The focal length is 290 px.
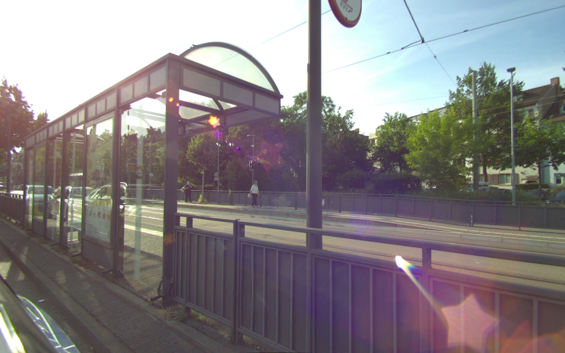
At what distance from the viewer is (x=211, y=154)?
22.0 m

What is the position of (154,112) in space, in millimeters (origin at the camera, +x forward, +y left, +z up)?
(4199, 1774, 878)

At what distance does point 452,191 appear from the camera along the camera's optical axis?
69.5ft

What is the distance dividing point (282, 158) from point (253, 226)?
19088mm

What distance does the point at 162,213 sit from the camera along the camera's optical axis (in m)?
17.3

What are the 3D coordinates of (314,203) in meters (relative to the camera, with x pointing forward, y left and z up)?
(16.01, -1.98, -1.49)

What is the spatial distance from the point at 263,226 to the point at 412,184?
17.4m

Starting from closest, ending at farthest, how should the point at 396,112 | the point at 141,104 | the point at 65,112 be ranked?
1. the point at 141,104
2. the point at 65,112
3. the point at 396,112

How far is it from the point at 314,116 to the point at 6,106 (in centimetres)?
1733

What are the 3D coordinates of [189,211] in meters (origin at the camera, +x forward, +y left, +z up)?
(18.86, 5.66, -2.23)

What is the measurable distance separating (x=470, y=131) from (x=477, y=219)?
14349 millimetres

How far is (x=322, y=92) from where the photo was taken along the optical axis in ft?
6.57

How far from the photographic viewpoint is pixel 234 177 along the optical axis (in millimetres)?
31483

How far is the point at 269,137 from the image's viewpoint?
95.3 ft

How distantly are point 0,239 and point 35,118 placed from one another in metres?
11.0

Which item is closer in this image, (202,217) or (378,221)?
(378,221)

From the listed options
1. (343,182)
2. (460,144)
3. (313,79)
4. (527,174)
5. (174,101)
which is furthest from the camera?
(527,174)

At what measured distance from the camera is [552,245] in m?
7.61

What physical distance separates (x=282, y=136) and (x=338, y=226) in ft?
63.7

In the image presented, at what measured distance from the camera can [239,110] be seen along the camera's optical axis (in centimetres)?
506

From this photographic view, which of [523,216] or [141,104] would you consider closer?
[141,104]

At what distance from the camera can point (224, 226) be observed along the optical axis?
37.6ft

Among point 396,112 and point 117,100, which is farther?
point 396,112
